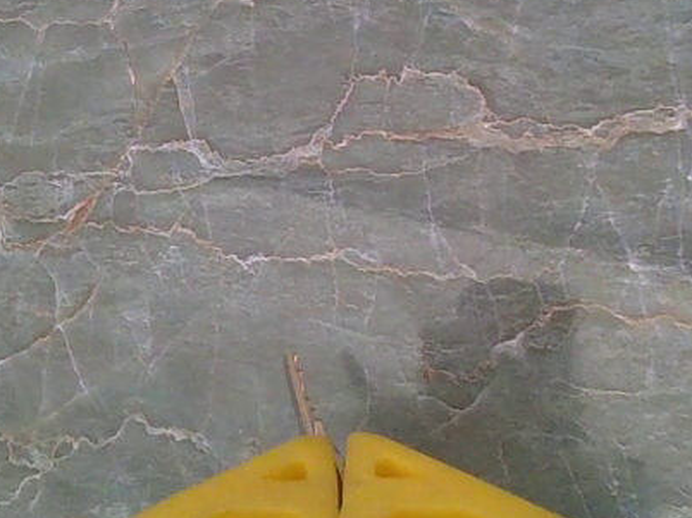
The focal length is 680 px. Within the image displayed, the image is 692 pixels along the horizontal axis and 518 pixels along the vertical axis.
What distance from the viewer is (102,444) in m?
0.14

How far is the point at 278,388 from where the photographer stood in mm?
134

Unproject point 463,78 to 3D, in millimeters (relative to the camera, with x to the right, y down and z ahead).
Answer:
(24, -36, 133)

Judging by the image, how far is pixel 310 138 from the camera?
13.8cm

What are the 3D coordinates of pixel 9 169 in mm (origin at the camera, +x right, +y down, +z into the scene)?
(-77, -21, 153)

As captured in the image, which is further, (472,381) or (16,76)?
(16,76)

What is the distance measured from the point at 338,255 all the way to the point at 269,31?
5.2cm

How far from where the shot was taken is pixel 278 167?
13.9 centimetres

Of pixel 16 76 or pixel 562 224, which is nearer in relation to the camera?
pixel 562 224

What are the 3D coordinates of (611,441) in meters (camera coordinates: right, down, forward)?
(0.047, 0.032, 0.120)

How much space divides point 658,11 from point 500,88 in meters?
0.03

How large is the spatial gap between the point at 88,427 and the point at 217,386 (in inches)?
1.16

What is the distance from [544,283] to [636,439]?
0.03m

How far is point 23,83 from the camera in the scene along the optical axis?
6.09 inches

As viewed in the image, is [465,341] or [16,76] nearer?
[465,341]

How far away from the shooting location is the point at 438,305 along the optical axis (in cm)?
12.9

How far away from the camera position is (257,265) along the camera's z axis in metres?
0.14

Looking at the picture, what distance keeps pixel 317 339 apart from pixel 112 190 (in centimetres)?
5.7

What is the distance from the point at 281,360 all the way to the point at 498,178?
0.06 metres

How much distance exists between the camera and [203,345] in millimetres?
138

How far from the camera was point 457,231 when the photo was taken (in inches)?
5.12
